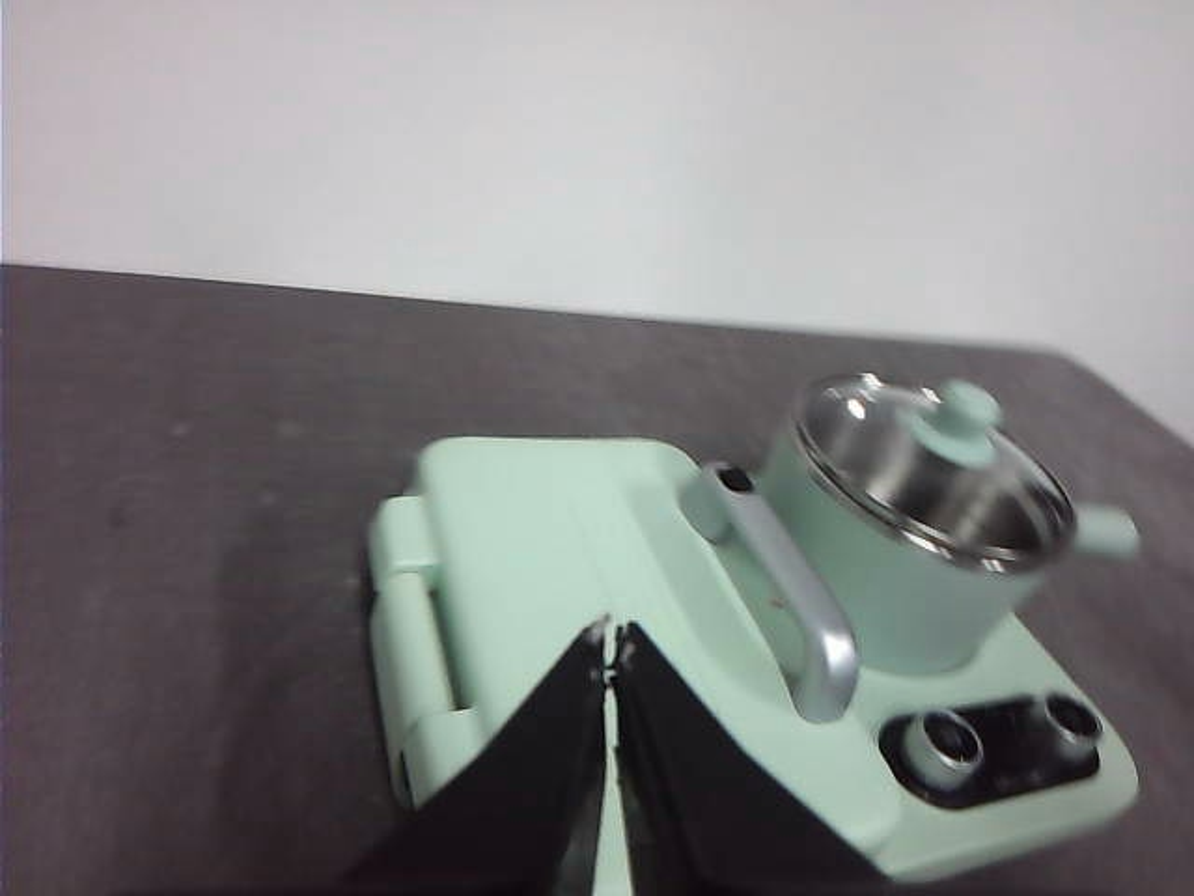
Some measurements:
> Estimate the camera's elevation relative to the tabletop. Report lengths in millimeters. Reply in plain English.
The camera is 358 mm above the tabletop.
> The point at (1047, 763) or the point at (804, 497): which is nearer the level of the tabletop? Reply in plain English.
Of the point at (1047, 763) and the point at (804, 497), the point at (1047, 763) is lower.
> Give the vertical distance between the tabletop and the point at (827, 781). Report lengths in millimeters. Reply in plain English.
Measured up from the tabletop, the point at (827, 781) is at 89 mm.
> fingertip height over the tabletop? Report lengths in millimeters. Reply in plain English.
The fingertips are 266 mm off the tabletop.
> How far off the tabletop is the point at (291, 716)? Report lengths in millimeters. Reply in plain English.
The point at (291, 716) is 0 mm above the tabletop.
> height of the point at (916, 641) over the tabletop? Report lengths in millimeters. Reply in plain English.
The point at (916, 641) is 86 mm above the tabletop.
